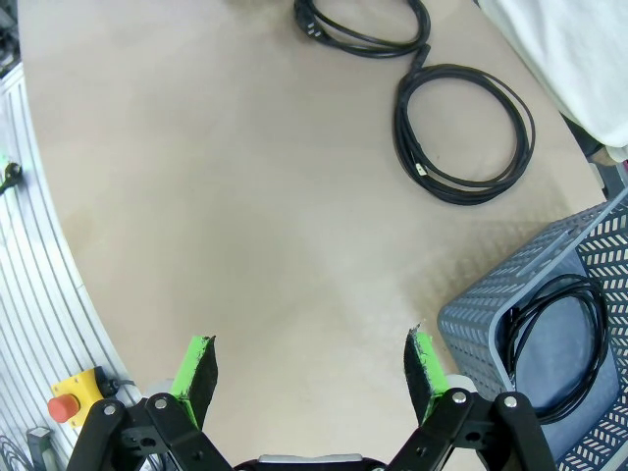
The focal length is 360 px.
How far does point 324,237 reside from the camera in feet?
1.105

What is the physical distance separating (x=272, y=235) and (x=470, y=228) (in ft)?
0.661

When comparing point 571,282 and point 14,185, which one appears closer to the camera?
point 571,282

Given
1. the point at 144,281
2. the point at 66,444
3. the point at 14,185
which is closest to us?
the point at 144,281

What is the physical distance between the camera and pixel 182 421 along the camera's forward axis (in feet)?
0.268

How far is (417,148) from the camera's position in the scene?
1.095 ft

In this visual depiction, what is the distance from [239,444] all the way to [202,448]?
290 millimetres

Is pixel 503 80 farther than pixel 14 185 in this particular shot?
No

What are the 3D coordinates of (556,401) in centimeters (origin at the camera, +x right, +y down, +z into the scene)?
(29.1, 18.9, 32.4)

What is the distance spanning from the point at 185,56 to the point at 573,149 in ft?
1.606

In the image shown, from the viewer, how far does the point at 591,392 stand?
12.79 inches

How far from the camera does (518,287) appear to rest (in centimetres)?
22.5

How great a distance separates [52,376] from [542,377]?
0.707 metres

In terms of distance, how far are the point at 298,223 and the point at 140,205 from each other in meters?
0.165

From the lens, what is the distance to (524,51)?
34.8cm

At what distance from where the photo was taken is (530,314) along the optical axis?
31.0 centimetres

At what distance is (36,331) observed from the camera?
0.451m

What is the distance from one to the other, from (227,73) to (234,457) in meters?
0.409

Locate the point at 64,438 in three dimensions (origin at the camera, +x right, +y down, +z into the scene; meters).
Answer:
(-0.428, 0.332, 0.432)

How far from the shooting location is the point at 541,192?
0.349 meters

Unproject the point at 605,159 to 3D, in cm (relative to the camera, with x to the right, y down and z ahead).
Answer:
(39.0, -11.3, 34.9)

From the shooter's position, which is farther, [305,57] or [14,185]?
[14,185]

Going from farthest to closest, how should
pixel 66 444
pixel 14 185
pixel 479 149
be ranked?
pixel 14 185 > pixel 66 444 > pixel 479 149
